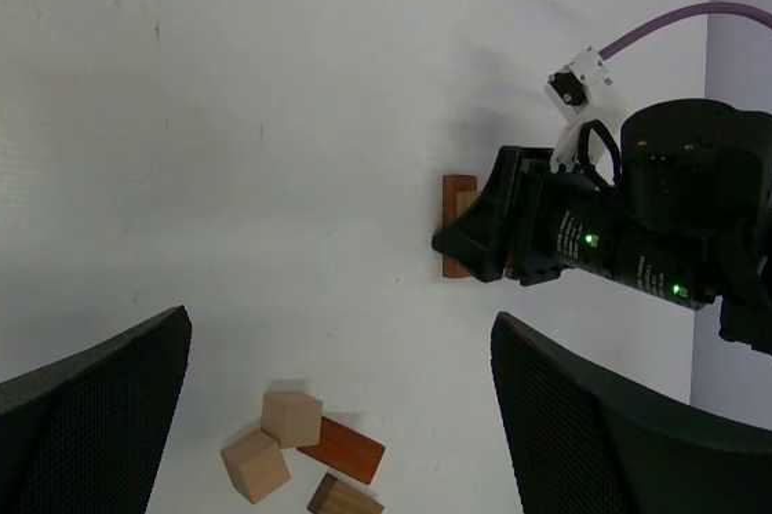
Operator: Answer with one object name: which is farther from the gripper's fingertips, the tower or the reddish brick at <343, 449>?
Robot: The tower.
Operator: Is the brown brick at <346, 506> situated farther than 21 in from the tips of the gripper's fingers, straight-line?
Robot: No.
